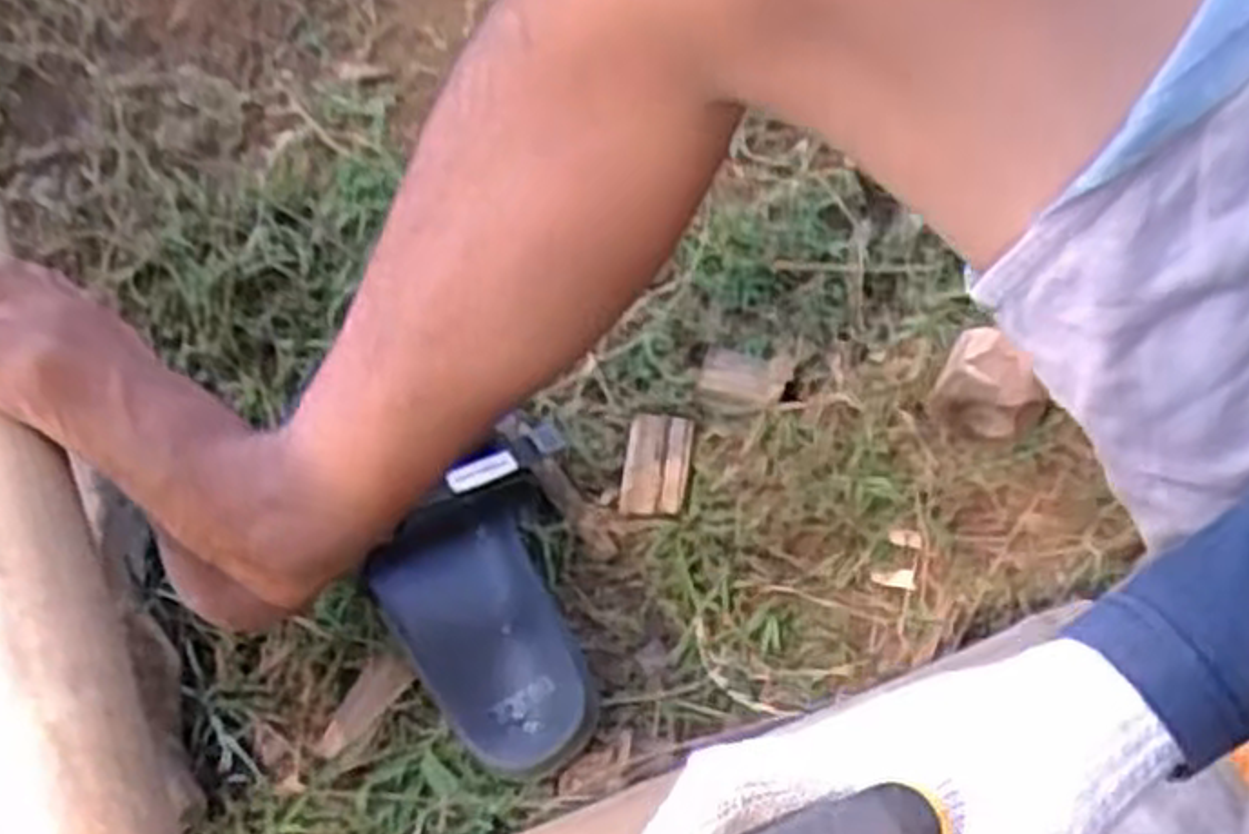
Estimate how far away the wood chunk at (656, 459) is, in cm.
82.3
